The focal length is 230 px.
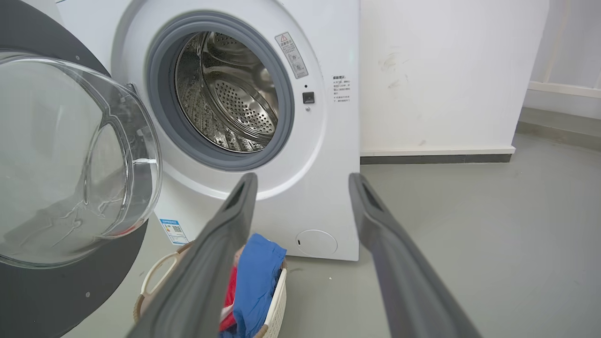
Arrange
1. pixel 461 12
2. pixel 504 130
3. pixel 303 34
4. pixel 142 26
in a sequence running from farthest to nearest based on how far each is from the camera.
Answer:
1. pixel 504 130
2. pixel 461 12
3. pixel 142 26
4. pixel 303 34

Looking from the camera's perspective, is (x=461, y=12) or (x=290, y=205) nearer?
(x=290, y=205)

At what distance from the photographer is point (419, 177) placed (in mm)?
992

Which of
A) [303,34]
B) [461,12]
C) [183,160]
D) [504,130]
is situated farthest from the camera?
[504,130]

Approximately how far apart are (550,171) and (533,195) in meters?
0.220

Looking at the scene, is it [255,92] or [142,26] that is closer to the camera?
[142,26]

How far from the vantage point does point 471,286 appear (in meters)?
0.568

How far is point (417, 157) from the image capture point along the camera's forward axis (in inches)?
42.12

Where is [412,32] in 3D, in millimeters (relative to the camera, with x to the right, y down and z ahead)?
(424, -495, 841)

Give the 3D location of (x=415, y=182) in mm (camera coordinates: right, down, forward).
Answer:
(494, 66, 972)

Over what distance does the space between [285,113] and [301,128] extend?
0.155 feet

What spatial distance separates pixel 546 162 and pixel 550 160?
32mm

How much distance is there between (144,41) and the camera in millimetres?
469

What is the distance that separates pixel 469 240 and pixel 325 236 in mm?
455

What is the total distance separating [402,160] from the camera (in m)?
1.088

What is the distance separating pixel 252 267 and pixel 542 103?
1716 millimetres

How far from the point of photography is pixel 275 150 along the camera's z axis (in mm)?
532

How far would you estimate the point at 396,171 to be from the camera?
1060 mm

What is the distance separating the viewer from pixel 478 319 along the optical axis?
19.66 inches

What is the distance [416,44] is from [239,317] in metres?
1.022

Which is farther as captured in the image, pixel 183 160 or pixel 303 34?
pixel 183 160

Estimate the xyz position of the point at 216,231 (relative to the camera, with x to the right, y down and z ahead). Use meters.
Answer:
(-0.028, 0.022, 0.079)

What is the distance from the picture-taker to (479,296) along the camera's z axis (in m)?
0.544
